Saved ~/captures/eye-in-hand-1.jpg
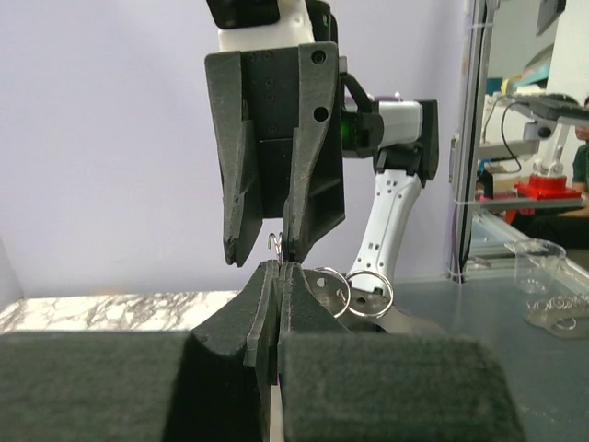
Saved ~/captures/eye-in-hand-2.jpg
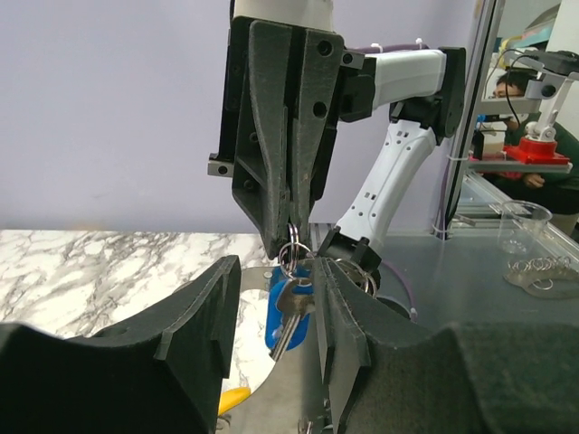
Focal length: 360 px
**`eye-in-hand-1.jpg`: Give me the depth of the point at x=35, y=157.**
76.2 centimeters from the camera.

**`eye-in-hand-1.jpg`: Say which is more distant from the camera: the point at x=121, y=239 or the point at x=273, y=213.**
the point at x=121, y=239

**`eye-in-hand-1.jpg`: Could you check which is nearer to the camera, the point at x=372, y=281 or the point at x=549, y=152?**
It looks like the point at x=372, y=281 is nearer.

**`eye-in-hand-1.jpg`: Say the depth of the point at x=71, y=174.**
Its depth is about 77.5 centimeters.

